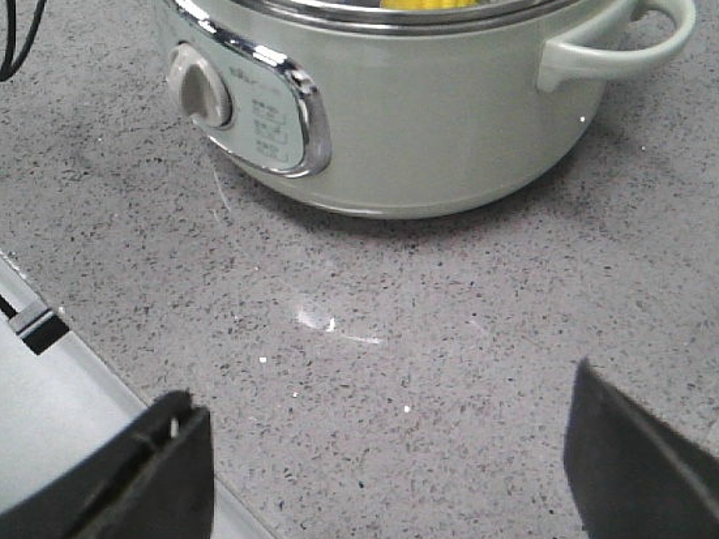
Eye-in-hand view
The gap between the jaw tips and the knob located at (198,92) is about 219 mm.
For the jaws to reach the pot located at (364,108), they need to travel 8 mm to the left, 34 mm up and 173 mm forward.
